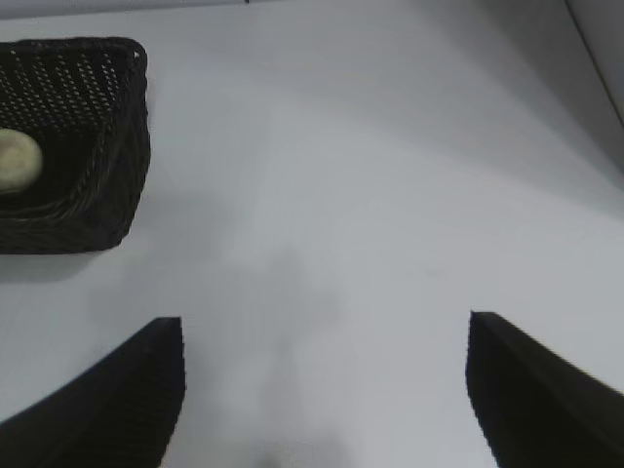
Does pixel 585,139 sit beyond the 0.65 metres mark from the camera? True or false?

False

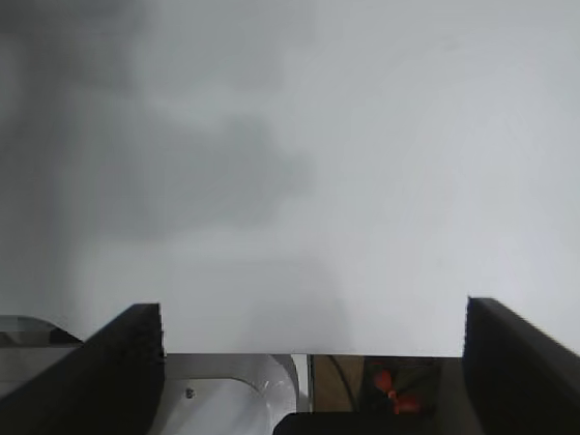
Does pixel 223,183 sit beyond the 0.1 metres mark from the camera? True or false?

True

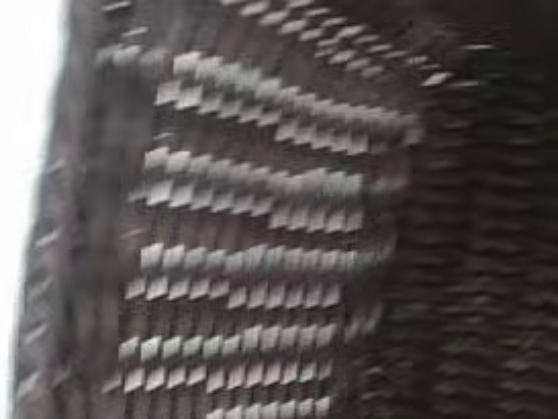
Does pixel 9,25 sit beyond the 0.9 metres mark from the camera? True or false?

False

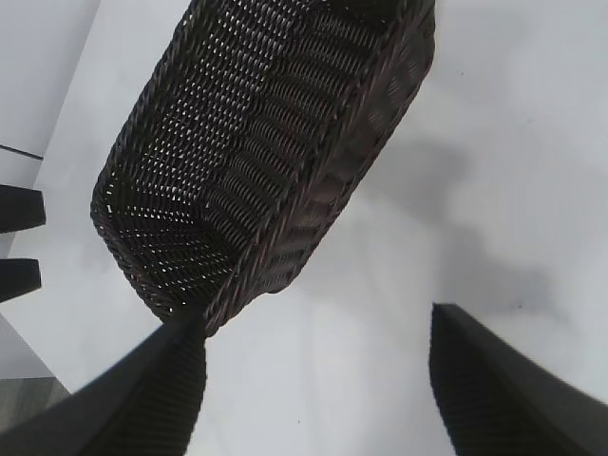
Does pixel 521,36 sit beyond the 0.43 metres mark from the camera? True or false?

False

